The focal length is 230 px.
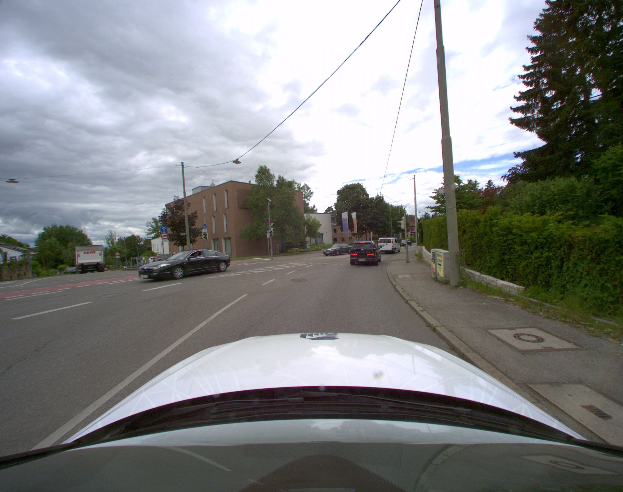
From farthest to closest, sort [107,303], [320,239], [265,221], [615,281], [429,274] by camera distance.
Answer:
[320,239]
[265,221]
[429,274]
[107,303]
[615,281]

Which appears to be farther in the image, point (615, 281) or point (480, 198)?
point (480, 198)

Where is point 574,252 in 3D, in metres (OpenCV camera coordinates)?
(5.14, 0.14, 4.63)

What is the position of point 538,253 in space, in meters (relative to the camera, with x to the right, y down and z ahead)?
(5.22, 0.21, 5.45)

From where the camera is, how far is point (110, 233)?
166 feet

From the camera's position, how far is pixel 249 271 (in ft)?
47.2

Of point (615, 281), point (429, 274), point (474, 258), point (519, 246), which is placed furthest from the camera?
point (429, 274)

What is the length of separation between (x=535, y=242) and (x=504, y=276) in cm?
154

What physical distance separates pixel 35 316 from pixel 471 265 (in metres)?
13.2

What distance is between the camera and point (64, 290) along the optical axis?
1007 cm

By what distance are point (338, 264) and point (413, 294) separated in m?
10.1

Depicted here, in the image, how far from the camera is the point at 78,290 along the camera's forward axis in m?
9.82

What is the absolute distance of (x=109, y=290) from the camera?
31.2ft

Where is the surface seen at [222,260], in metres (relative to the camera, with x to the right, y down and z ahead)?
(-5.71, 0.96, 14.25)

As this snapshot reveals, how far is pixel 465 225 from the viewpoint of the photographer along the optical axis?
363 inches

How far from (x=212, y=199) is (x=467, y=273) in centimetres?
3287

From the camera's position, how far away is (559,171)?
732 inches

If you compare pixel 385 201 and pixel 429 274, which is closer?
pixel 429 274

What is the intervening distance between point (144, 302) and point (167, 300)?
58 cm

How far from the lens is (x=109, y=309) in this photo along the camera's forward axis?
6.03 m

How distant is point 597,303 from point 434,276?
4684 millimetres

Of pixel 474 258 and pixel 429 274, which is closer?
pixel 474 258

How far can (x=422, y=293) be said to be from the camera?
21.8ft
